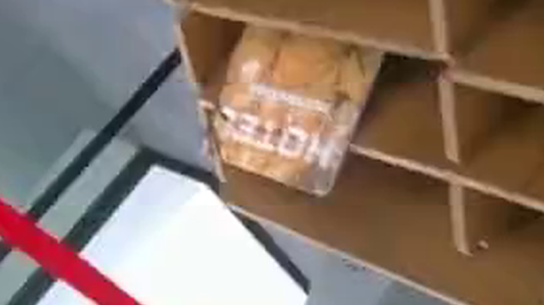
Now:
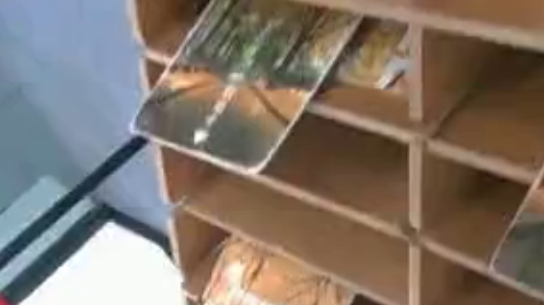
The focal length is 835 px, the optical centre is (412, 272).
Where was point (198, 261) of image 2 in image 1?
[213, 70]
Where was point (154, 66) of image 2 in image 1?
out of view
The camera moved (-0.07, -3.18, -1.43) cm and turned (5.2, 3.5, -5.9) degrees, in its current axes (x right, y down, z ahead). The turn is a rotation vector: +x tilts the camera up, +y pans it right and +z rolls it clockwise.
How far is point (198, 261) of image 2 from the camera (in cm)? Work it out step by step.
Match in image 1: (213, 70)
Lens distortion: small
With the camera's turn undone = (213, 70) rotated by (-5.2, -3.5, 5.9) degrees = (181, 124)
Disparity in y = 124 - 261 = -137 px
Pixels from centre = 124 - 272 = -148 px
Depth = (focal length * move down - pixels from centre * move ahead) / disparity = (835 * (-3.18) - (-148) * (-1.43)) / (-137) = (-2655.3 - 211.64) / (-137) = -2866.94 / (-137) = 20.9 cm
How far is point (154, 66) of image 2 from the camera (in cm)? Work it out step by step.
Match in image 1: out of view, so can't triangulate
Estimated depth ≈ 17.9 cm
